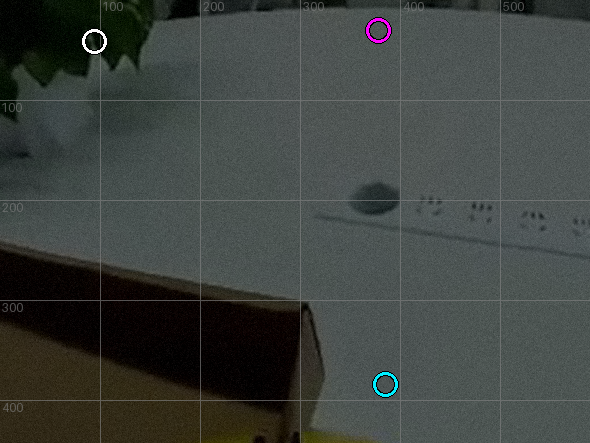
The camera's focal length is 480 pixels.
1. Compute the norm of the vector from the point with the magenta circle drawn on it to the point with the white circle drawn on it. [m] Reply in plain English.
The segment joining the point with the magenta circle drawn on it and the point with the white circle drawn on it has a length of 0.44 m.
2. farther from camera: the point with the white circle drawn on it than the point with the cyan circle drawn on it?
yes
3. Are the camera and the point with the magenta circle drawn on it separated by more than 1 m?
no
